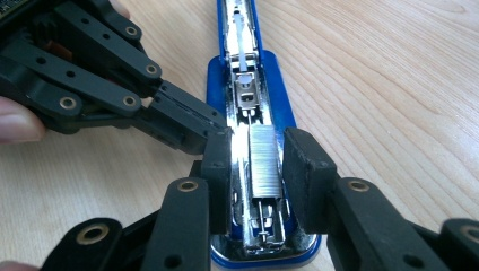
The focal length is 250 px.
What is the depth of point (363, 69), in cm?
17.2
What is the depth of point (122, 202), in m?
0.14
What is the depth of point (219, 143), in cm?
8.1
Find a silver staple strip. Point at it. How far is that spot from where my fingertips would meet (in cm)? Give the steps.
Where the fingertips would meet: pixel (258, 149), depth: about 11.2 cm
Silver staple strip: pixel (263, 148), depth: about 10.0 cm
Forward = object depth - fingertip depth = 10.0 - 11.2 = -1.2 cm
Right of the fingertips: about 0.1 cm
Down from the fingertips: about -0.1 cm
Distance = sqrt(forward^2 + right^2 + down^2) = sqrt((-1.2)^2 + 0.1^2 + (-0.1)^2) = 1.2 cm
